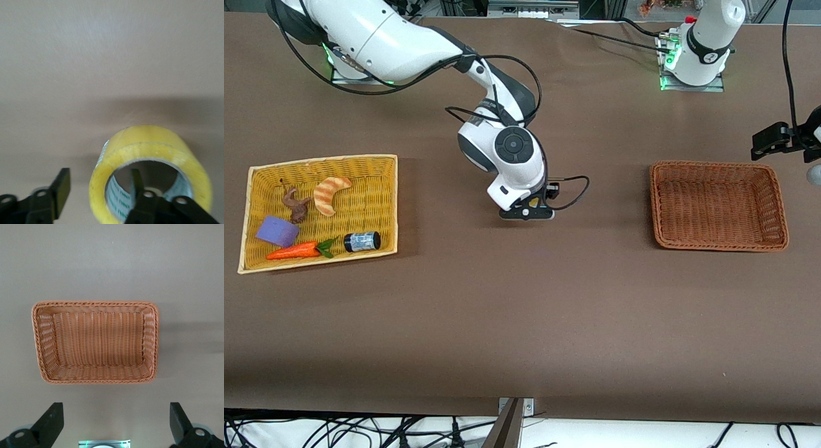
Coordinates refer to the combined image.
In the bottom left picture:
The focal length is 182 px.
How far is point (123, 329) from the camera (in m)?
0.553
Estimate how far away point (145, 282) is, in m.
0.522
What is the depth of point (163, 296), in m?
0.534
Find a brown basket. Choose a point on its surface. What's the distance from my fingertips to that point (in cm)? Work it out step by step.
Where the fingertips would meet: pixel (117, 406), depth: about 16.4 cm
Brown basket: pixel (96, 342), depth: about 56.2 cm
Forward = object depth - fingertip depth = 56.2 - 16.4 = 39.8 cm
Right of the fingertips: about -8.8 cm
Down from the fingertips: about -4.8 cm
Straight-line distance = sqrt(forward^2 + right^2 + down^2) = sqrt(39.8^2 + (-8.8)^2 + (-4.8)^2) = 41.0 cm
